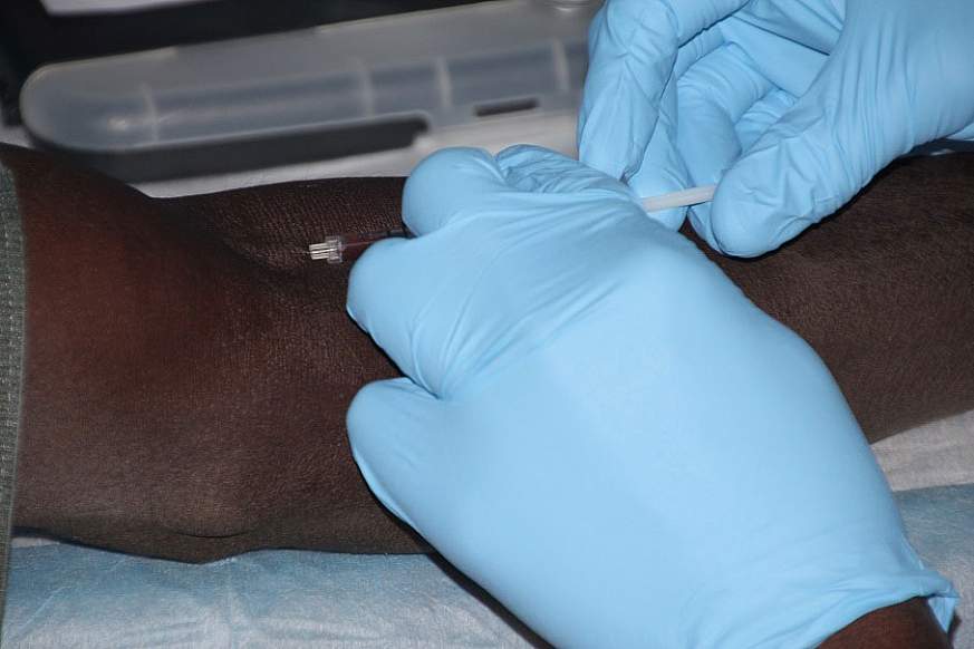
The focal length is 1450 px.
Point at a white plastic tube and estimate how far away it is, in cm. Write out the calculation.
Position in the image: (680, 199)
Edges: (643, 206), (715, 190)
Size in the image = √((715 − 643)² + (206 − 190)²) = 74 px
Physical size ≈ 2.1 cm
Depth = focal length × physical size / size in the image = 1450 × 2.1 / 74 = 41.1 cm
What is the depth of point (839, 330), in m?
0.411
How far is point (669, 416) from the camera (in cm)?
35.2
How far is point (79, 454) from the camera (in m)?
0.368
